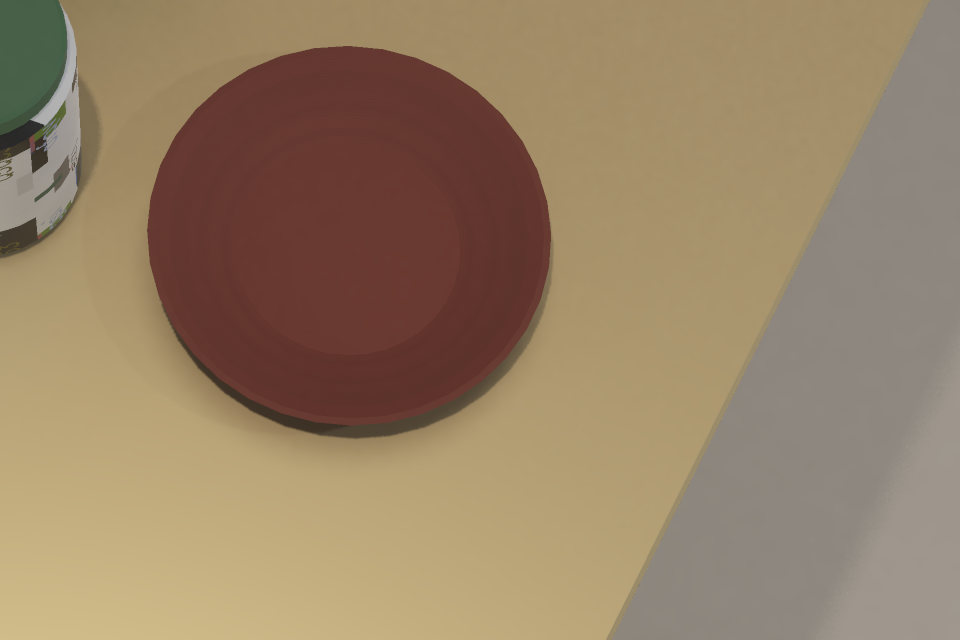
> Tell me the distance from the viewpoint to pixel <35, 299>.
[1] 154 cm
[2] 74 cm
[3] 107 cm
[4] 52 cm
[1] 154 cm
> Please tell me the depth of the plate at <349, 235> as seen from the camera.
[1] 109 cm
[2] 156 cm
[2] 156 cm
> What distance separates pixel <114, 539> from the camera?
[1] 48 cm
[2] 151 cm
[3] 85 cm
[2] 151 cm
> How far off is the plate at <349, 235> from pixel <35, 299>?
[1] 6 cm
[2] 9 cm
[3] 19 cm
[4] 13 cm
[4] 13 cm
